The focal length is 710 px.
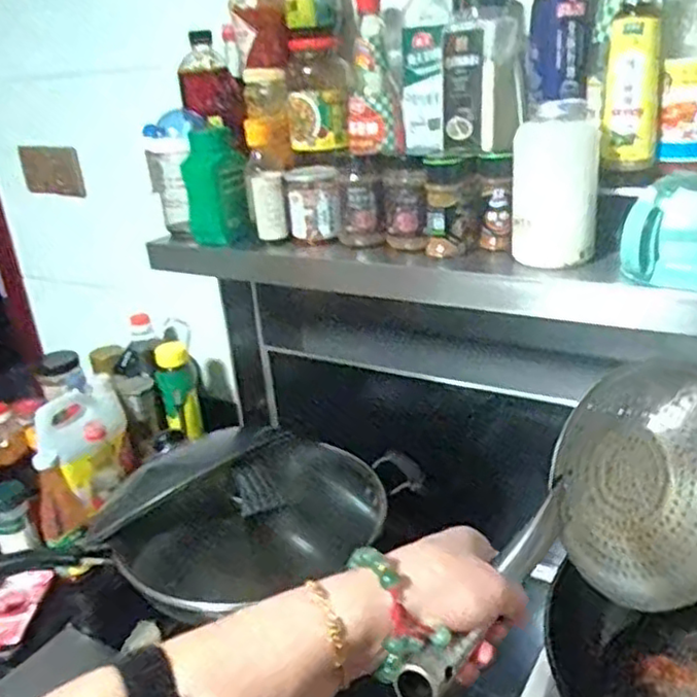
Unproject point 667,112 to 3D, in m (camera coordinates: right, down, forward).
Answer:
(0.311, -0.230, 0.688)

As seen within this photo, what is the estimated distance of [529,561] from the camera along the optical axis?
489mm

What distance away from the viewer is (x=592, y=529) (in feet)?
2.03

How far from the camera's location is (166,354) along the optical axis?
116.0cm

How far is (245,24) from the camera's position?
34.07 inches

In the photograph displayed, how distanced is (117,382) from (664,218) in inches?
34.17

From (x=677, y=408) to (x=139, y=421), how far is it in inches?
33.78

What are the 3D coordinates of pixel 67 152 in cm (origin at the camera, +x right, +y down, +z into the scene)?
(-49.4, -34.4, 124.8)

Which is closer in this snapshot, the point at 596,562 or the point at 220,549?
the point at 596,562

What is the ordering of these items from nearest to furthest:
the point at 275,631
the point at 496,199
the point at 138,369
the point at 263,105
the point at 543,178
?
1. the point at 275,631
2. the point at 543,178
3. the point at 496,199
4. the point at 263,105
5. the point at 138,369

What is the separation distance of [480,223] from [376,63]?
0.824 feet

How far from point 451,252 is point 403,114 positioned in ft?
0.72

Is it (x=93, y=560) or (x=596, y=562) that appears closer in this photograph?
(x=596, y=562)

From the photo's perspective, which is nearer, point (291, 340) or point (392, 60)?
point (392, 60)

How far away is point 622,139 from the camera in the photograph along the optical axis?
688 millimetres

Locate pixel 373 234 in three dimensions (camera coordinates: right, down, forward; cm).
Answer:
(2.8, -13.1, 81.4)

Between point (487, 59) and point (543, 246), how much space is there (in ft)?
0.73

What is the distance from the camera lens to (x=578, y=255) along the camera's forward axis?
68.2 cm

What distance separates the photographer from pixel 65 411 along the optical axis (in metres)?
1.09

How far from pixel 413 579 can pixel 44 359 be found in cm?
116.6

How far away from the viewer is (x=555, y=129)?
0.65 m

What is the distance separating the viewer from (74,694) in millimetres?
313

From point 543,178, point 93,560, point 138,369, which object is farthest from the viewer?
point 138,369
